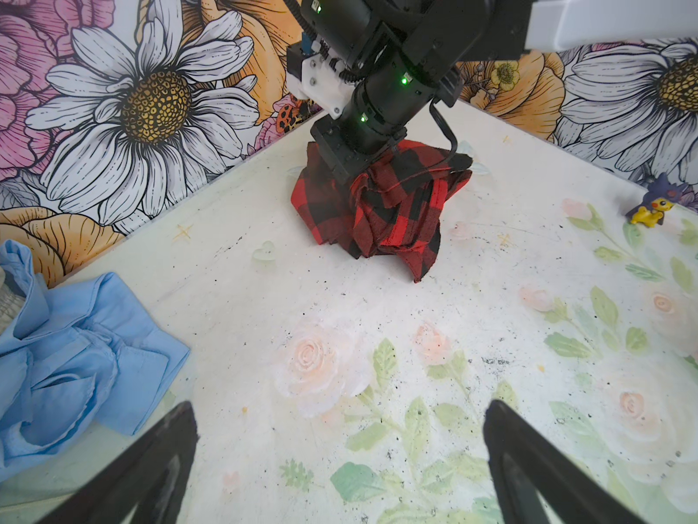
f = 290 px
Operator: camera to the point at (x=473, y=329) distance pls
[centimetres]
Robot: 37.8cm.
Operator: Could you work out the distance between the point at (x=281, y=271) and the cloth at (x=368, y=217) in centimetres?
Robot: 14.5cm.
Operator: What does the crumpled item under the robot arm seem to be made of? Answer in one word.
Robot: Fabric
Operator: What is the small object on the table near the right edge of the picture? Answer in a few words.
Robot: A small yellow and purple toy figure
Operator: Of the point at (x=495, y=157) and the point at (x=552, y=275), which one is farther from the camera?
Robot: The point at (x=495, y=157).
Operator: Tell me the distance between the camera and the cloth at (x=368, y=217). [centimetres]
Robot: 37.4cm.
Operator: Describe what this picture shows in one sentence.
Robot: A robot arm reaches down to a crumpled red and black checked cloth on a white flower-patterned table, with a light blue cloth on the left, a small toy figure on the right and a bold floral backdrop behind.
